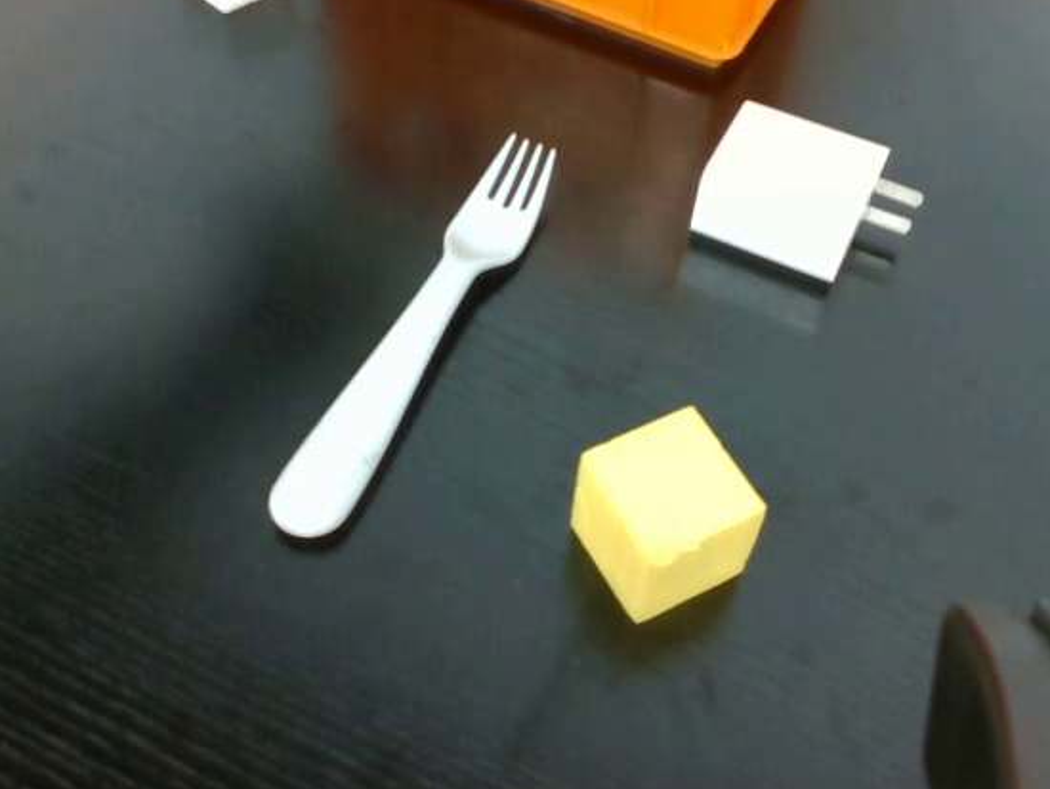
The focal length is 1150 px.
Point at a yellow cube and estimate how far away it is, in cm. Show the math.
Position in the image: (669, 516)
Edges: (617, 438), (713, 585)
Size in the image = sqrt((713 - 617)^2 + (585 - 438)^2) = 176 px
Real size ≈ 4.7 cm
Distance from the camera = focal length * real size / size in the image = 1150 * 4.7 / 176 = 30.7 cm
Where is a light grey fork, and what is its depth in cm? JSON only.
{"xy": [317, 491], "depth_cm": 31.5}
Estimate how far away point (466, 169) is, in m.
0.408
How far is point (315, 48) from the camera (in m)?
0.443
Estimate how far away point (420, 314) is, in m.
0.357
